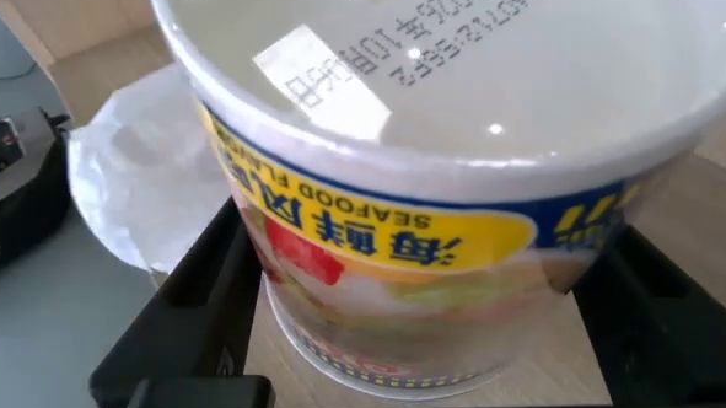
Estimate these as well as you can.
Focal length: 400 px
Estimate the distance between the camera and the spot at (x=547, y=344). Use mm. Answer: 299mm.
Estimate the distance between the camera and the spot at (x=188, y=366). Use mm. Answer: 71mm.
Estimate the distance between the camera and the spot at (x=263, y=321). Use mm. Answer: 320mm.
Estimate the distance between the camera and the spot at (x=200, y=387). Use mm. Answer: 65mm.
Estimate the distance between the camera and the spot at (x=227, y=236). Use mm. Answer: 104mm.
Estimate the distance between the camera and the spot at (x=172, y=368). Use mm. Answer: 71mm.
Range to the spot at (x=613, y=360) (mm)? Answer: 88mm.
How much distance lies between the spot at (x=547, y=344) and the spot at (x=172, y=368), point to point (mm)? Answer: 297mm.
